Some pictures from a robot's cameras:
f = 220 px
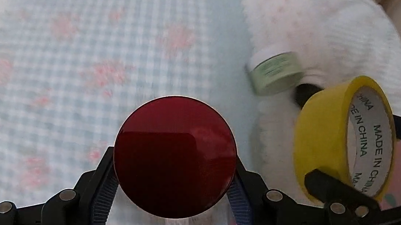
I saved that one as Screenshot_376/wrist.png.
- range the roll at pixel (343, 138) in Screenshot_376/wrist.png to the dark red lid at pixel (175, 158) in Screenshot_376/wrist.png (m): 0.089
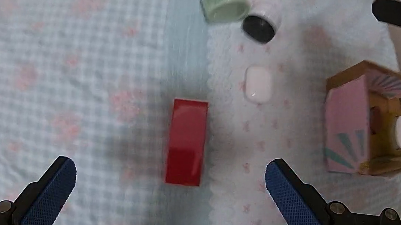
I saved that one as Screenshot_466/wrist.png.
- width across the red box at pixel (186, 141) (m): 0.046
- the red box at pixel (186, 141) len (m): 0.109
